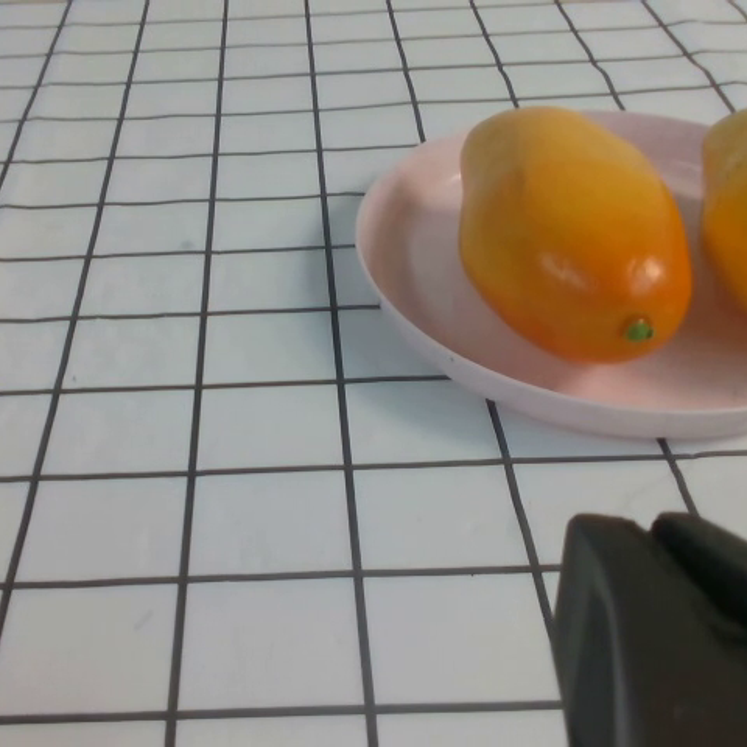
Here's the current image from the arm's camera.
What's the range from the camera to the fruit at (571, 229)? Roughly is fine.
28 centimetres or so.
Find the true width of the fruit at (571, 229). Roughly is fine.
I'd say 7 centimetres.
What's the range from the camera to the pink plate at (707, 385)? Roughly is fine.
Around 31 centimetres.
